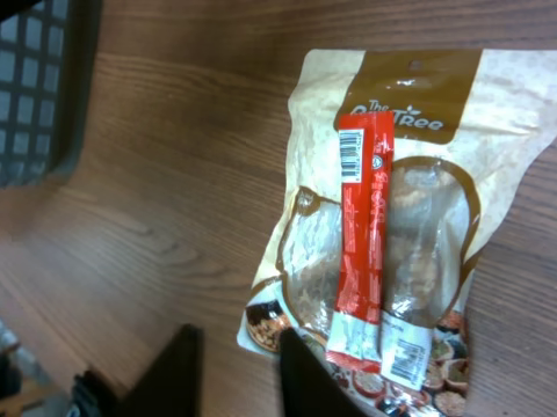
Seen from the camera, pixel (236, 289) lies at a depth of 31.5 cm.
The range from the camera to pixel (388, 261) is 22.7 cm.
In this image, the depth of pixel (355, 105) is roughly 24.4 cm.
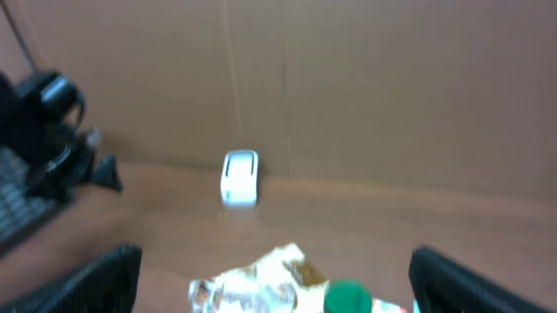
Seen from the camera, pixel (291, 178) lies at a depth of 82.2 cm.
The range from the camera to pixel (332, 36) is 63.1 cm.
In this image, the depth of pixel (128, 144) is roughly 97.1 cm.
